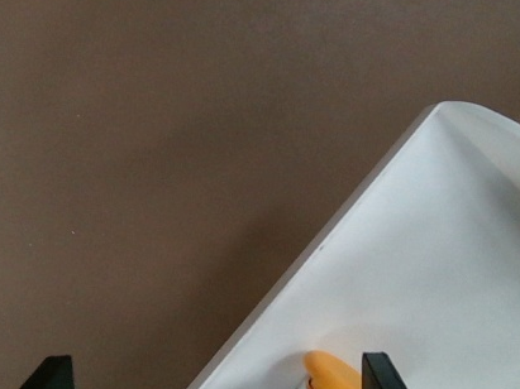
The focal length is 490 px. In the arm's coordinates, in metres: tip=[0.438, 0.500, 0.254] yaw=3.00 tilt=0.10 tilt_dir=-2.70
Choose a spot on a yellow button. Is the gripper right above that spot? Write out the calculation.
Yellow button: at (333, 385)
Going straight down, the gripper lands at: (210, 237)
Offset right in the image ~ 0.043 m
Offset up in the image ~ -0.016 m
Image right, in the arm's axes = (cos(yaw), sin(yaw)) = (cos(3.00), sin(3.00)) = (-0.990, 0.141)
Image up, in the arm's axes = (-sin(yaw), cos(yaw)) = (-0.141, -0.990)
Move = offset right * image right + offset up * image up = 0.043 * (-0.990, 0.141) + (-0.016) * (-0.141, -0.990) = (-0.040, 0.022) m
Target = tip + move = (0.438, 0.500) + (-0.040, 0.022) = (0.398, 0.522) m
Distance to move = sqrt((-0.040)**2 + 0.022**2) = 0.046 m
Lined up (within 0.02 m)? 0.046 >= 0.02, so no
